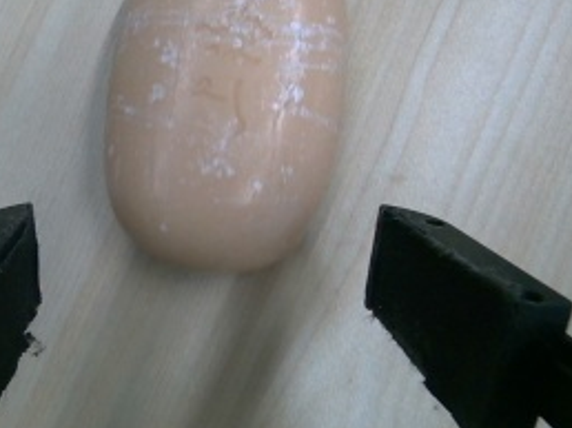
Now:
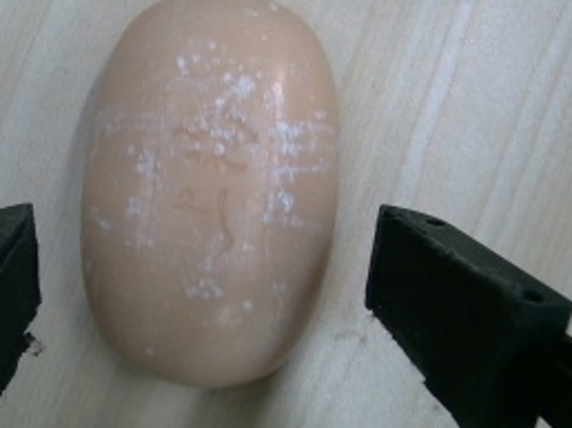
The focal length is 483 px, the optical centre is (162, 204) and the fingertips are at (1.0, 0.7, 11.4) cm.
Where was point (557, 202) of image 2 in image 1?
[550, 129]
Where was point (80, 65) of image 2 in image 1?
out of view
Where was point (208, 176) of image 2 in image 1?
[226, 66]
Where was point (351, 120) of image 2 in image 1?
[359, 45]
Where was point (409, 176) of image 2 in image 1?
[411, 99]
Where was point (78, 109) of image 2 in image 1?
[106, 27]
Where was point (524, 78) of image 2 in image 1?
[524, 12]
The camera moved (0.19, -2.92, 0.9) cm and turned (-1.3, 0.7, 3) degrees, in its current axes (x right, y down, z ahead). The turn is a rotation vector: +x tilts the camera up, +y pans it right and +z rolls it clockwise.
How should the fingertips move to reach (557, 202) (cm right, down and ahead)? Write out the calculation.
In image 1: (550, 129)
Lens distortion: small
With the camera's turn undone = (550, 129) rotated by (1.3, -0.7, -3) degrees = (537, 99)
Disparity in y = 99 - 202 = -103 px
Pixels from centre = 99 - 204 = -105 px
Depth = (focal length * move down - pixels from centre * move ahead) / disparity = (483 * (-2.92) - (-105) * 0.9) / (-103) = (-1410.36 - (-94.5)) / (-103) = -1315.86 / (-103) = 12.8 cm
Right of the camera = (x - centre x) * depth / focal length = (557 - 162) * 12.8 / 483 = 10.5 cm
Down from the camera = (y - centre y) * depth / focal length = (202 - 204) * 12.8 / 483 = -0.1 cm
Offset = (right, down, depth) - fingertips = (10.5, -0.1, 12.8) - (1.0, 0.7, 11.4) = (9.5, -0.8, 1.4) cm
Between the fingers? no
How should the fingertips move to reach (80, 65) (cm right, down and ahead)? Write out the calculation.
In image 1: out of view, so can't triangulate
Estimated depth: about 13.3 cm
Right of the camera = (x - centre x) * depth / focal length = (80 - 162) * 13.3 / 483 = -2.3 cm
Down from the camera = (y - centre y) * depth / focal length = (65 - 204) * 13.3 / 483 = -3.8 cm
Offset = (right, down, depth) - fingertips = (-2.3, -3.8, 13.3) - (1.0, 0.7, 11.4) = (-3.3, -4.5, 1.9) cm
Between the fingers? no
